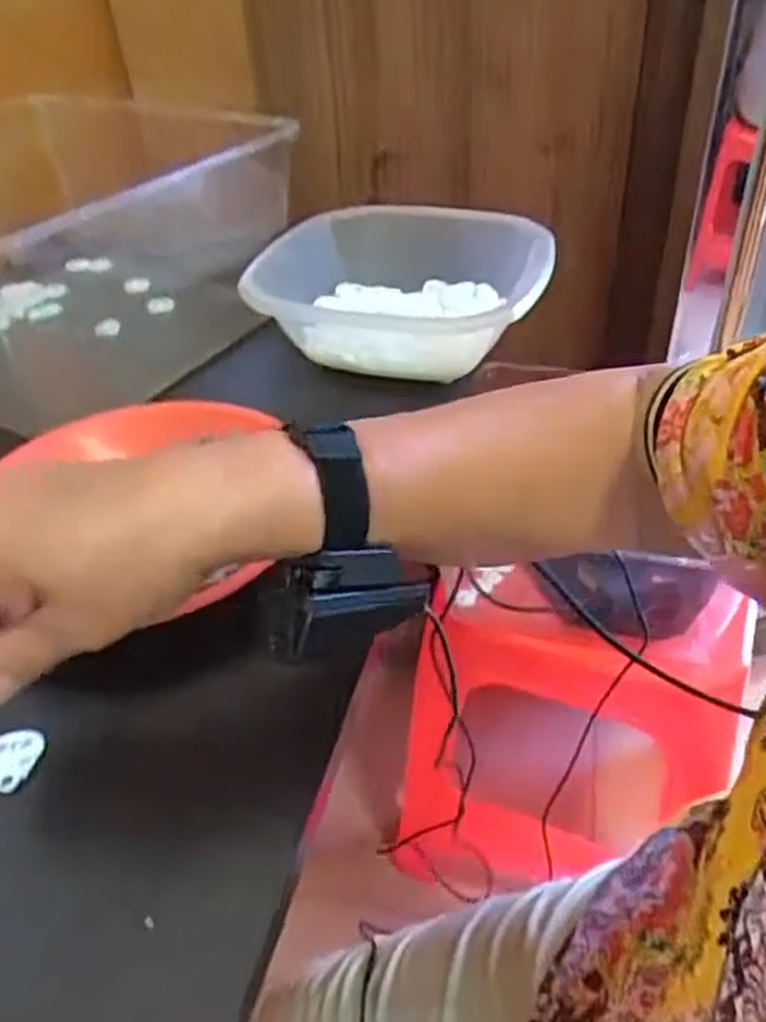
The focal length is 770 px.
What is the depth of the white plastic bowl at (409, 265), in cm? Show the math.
Opposite edges: (239, 278), (536, 302)
Physical size ≈ 22.7 cm
Size in the image = √((536 - 239)² + (302 - 278)²) = 298 px
Distance = focal length × physical size / size in the image = 770 × 22.7 / 298 = 58.7 cm
